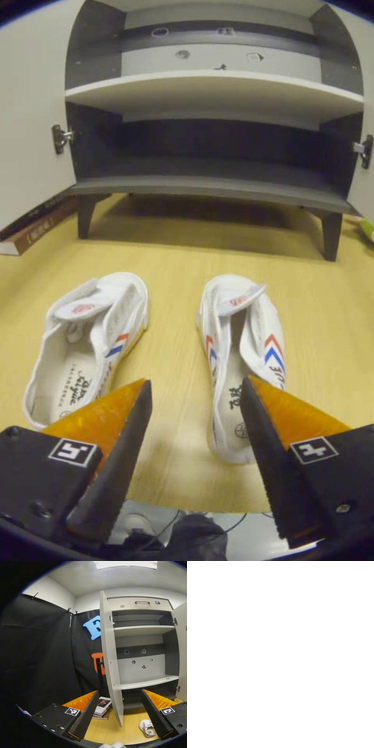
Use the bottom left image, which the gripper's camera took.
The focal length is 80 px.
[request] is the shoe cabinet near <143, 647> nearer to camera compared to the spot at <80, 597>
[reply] Yes.
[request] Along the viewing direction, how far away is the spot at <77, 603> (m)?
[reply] About 1.383 metres from the camera.
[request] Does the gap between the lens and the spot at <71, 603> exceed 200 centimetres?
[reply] No.
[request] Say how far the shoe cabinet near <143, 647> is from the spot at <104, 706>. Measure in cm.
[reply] ~71.3 centimetres
